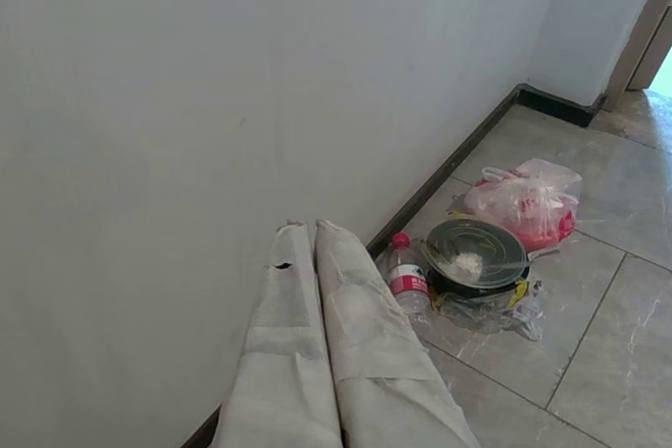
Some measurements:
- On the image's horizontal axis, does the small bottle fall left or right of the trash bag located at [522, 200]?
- left
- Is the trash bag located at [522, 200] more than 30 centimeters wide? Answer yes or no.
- no
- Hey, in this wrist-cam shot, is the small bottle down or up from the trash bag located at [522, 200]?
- down
